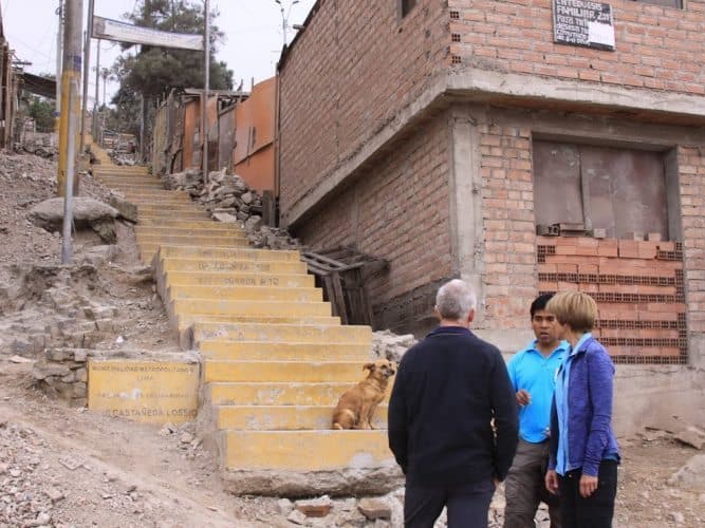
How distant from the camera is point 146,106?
3784cm

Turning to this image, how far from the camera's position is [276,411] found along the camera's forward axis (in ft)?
21.9

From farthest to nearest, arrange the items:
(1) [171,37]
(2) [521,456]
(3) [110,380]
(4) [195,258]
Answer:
1. (1) [171,37]
2. (4) [195,258]
3. (3) [110,380]
4. (2) [521,456]

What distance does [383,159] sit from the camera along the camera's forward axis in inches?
414

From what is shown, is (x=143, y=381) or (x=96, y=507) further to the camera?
(x=143, y=381)

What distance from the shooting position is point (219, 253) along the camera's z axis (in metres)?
10.9

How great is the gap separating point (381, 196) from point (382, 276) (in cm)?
102

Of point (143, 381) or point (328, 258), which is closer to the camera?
point (143, 381)

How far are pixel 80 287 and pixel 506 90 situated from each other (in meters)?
5.16

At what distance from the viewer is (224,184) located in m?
16.2

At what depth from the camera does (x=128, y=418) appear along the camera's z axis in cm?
693

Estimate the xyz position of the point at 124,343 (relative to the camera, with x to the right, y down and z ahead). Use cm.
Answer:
(-226, 79, 830)

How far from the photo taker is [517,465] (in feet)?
15.1

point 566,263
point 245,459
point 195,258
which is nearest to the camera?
point 245,459

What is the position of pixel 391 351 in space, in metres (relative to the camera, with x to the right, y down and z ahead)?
(0.38, 0.86, 8.29)

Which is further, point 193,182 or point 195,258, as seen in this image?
point 193,182

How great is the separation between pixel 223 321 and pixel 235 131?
34.3ft

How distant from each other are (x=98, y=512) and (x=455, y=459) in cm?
243

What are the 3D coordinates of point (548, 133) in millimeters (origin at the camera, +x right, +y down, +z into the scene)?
(2097, -1400, 9063)

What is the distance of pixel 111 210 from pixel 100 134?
28.4 m

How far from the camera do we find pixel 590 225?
9.22 meters

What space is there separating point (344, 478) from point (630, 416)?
3.79 meters

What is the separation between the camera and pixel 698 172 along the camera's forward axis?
9470 mm
